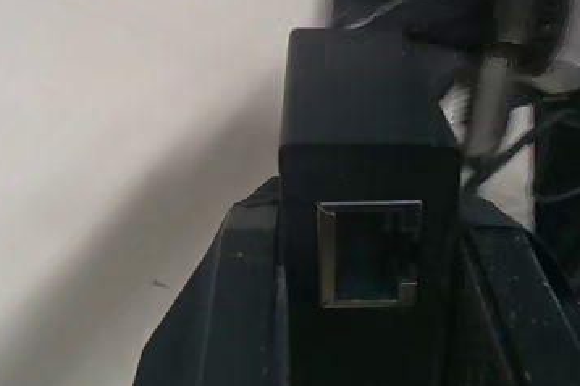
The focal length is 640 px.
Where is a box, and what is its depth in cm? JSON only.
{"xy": [362, 243], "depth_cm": 7.4}
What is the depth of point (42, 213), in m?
0.218
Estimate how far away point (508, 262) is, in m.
0.072
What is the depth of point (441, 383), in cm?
8.0
